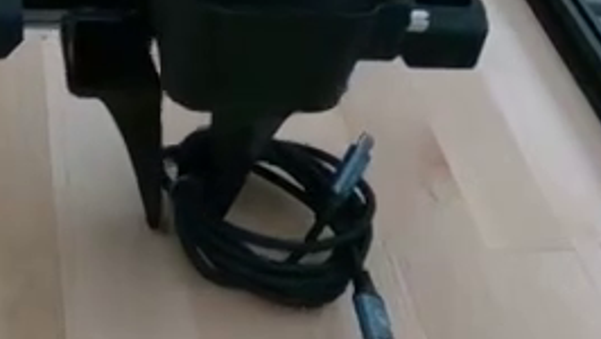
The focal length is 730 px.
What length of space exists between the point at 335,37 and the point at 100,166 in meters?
0.142

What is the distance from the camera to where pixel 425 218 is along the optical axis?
32.9 cm

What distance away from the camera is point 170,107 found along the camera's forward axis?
0.319m

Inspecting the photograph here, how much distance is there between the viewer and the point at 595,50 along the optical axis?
0.434m

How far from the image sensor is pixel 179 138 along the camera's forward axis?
0.308m

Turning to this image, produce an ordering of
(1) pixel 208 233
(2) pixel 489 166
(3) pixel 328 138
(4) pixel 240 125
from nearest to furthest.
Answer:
(4) pixel 240 125, (1) pixel 208 233, (3) pixel 328 138, (2) pixel 489 166

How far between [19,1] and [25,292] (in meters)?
0.097

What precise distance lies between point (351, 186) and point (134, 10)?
0.364 ft

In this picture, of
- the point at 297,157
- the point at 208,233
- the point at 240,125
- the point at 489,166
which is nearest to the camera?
the point at 240,125

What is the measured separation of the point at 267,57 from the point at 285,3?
13mm

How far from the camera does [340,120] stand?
13.85 inches

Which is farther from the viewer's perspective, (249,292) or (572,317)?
(572,317)

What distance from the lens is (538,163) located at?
38.2 centimetres

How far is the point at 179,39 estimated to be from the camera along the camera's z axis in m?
0.178

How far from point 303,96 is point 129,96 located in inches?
2.59

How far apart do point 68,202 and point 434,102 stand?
198 millimetres

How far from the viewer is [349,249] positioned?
0.906 feet

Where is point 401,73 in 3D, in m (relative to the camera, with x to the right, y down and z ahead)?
(0.049, -0.048, 0.393)

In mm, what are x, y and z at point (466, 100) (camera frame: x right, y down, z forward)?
(83, -34, 396)

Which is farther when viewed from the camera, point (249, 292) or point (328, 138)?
point (328, 138)

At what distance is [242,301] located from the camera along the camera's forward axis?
267 millimetres

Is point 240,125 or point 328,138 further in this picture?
point 328,138

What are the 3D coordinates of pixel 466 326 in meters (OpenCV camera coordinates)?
(0.065, 0.063, 0.296)
